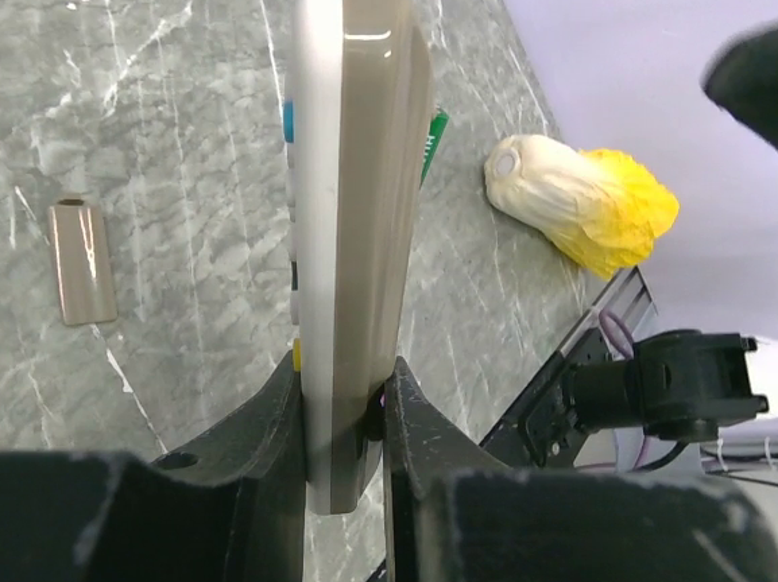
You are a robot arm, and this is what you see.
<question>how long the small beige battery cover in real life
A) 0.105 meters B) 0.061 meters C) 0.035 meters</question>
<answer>B) 0.061 meters</answer>
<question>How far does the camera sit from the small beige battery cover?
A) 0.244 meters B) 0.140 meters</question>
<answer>A) 0.244 meters</answer>
